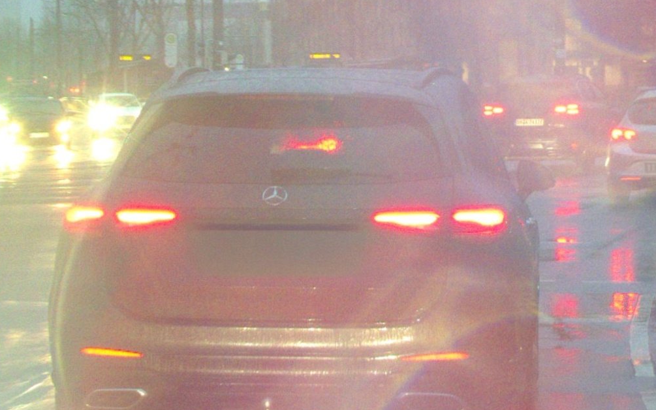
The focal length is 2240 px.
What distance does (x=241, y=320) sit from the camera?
771 cm

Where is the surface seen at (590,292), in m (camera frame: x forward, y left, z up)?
(7.65, -0.90, -0.30)

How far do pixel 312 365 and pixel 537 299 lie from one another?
2.61ft

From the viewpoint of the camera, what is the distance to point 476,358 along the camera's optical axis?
7.62 metres

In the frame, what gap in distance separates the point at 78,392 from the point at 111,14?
1294 mm

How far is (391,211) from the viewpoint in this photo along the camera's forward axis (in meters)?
7.70

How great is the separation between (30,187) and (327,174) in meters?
1.02

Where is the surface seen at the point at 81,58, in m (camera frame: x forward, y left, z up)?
(7.78, 0.85, 0.51)

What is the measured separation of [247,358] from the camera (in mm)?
7646

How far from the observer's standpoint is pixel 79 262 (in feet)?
25.4

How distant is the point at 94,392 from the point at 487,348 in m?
1.36

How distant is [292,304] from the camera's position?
7680 mm

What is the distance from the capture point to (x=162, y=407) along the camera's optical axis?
25.3 feet

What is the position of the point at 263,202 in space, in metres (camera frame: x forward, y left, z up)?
(7.69, 0.22, 0.01)

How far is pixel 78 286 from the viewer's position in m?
7.72

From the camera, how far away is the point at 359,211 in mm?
7694

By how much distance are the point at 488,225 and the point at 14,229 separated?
5.34 ft

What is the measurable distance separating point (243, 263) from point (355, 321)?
0.43 meters
